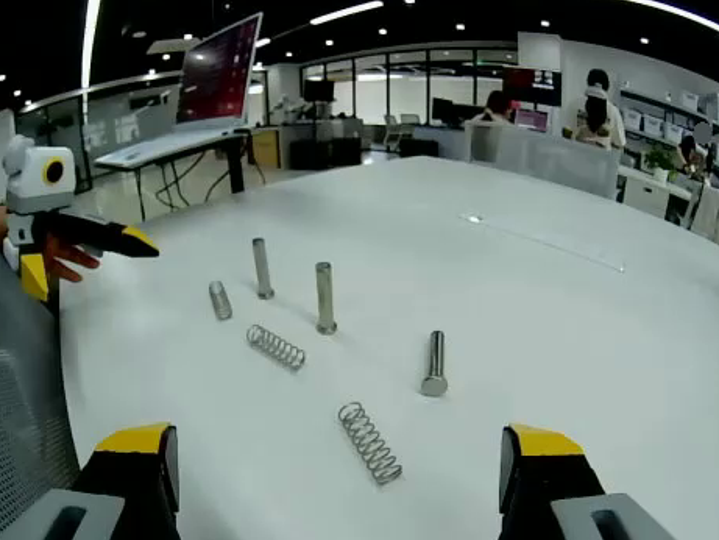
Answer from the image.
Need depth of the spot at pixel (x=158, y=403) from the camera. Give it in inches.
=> Approximately 7.1 inches.
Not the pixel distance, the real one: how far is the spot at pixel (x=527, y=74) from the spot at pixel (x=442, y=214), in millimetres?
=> About 3503 millimetres.
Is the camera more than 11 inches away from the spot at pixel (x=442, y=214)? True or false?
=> true
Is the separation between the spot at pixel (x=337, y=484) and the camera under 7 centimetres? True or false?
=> false
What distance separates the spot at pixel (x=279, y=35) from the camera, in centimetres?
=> About 437.3 centimetres from the camera.
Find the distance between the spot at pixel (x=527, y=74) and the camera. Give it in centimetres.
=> 280.3 centimetres, roughly.
